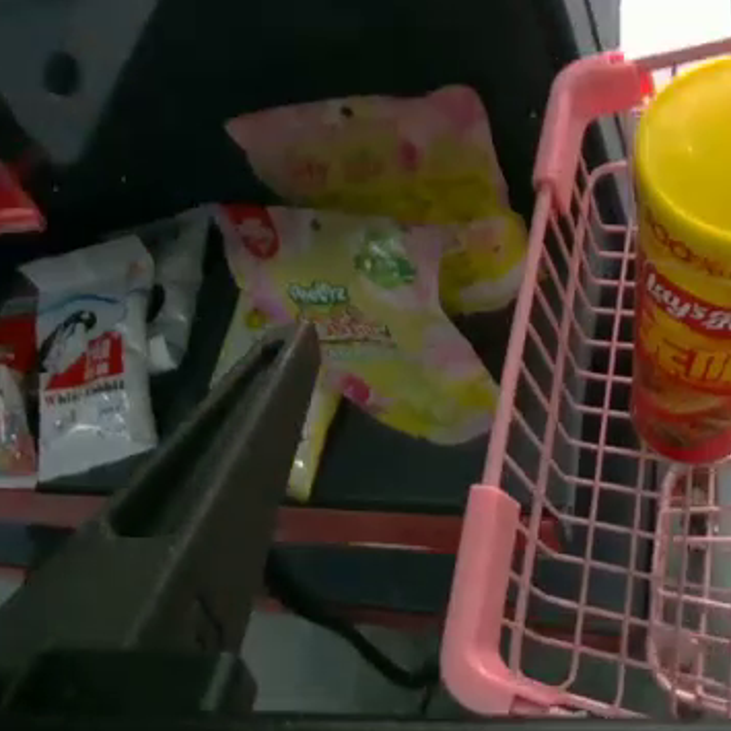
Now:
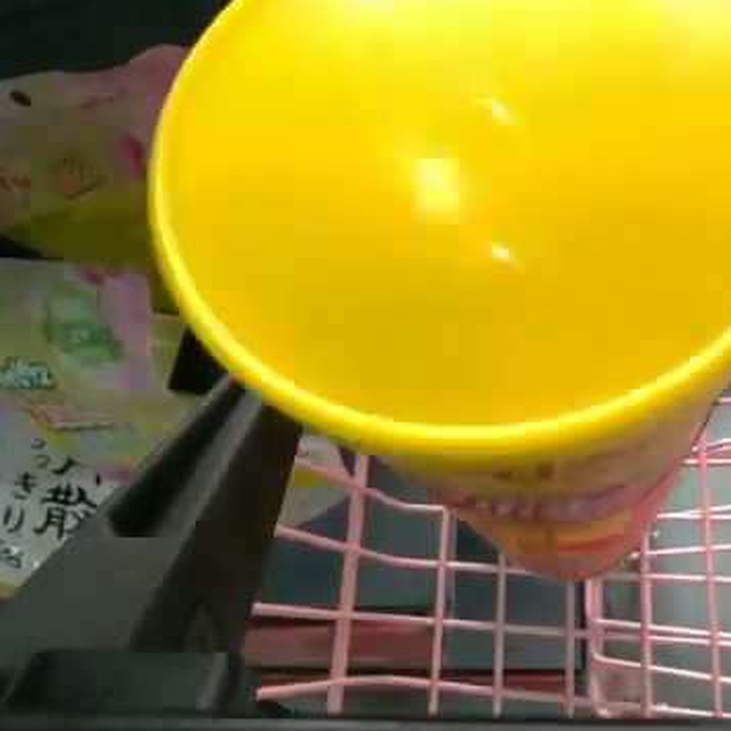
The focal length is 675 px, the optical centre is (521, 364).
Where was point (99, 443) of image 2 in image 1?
[343, 355]
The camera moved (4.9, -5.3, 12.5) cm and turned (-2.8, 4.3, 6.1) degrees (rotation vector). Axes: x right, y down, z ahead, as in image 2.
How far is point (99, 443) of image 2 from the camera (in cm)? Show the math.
Same point in image 1: (343, 355)
Lens distortion: small
Without the rotation = (343, 355) rotated by (2.8, -4.3, -6.1) degrees = (286, 344)
Shift in x = 286 - 99 = 187 px
Pixels from centre = 286 - 521 = -235 px
Depth = (focal length · move right - pixels from centre · move ahead) / shift = (675 · 4.9 - (-235) · 12.5) / 187 = (3307.5 - (-2937.5)) / 187 = 6245 / 187 = 33.4 cm
